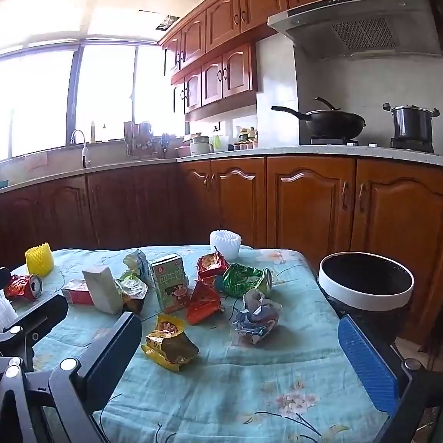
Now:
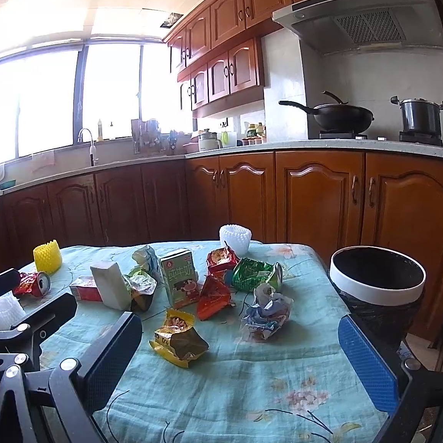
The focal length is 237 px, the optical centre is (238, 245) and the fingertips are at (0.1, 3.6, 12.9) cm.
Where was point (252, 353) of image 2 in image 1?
[242, 358]
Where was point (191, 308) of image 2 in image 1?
[181, 313]
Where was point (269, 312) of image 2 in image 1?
[258, 317]
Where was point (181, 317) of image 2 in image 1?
[172, 321]
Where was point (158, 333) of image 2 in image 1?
[150, 337]
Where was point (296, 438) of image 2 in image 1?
[285, 440]
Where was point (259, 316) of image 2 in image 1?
[248, 321]
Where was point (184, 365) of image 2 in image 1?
[175, 368]
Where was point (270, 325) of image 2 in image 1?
[259, 330]
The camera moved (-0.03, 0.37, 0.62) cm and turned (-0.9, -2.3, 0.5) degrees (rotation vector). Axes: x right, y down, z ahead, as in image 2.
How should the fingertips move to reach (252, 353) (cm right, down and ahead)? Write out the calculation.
Same point in image 1: (242, 358)
Lens distortion: too large to triangulate
Estimated depth ≈ 25.4 cm
Right of the camera ≈ 1.6 cm
Down from the camera ≈ 12.6 cm
Offset = (right, down, depth) - fingertips = (1.6, 12.6, 25.4) - (0.1, 3.6, 12.9) = (1.5, 9.0, 12.5) cm
Between the fingers? no
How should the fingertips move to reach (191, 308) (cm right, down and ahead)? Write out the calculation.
Same point in image 1: (181, 313)
Lens distortion: small
Without the rotation = (181, 313) rotated by (0.9, 2.3, -0.5) degrees = (192, 309)
Shift in x = 192 - 191 = 1 px, too small to triangulate
Estimated depth ≈ 35.4 cm
Right of the camera ≈ -7.4 cm
Down from the camera ≈ 9.8 cm
Offset = (right, down, depth) - fingertips = (-7.4, 9.8, 35.4) - (0.1, 3.6, 12.9) = (-7.5, 6.2, 22.5) cm
Between the fingers? no
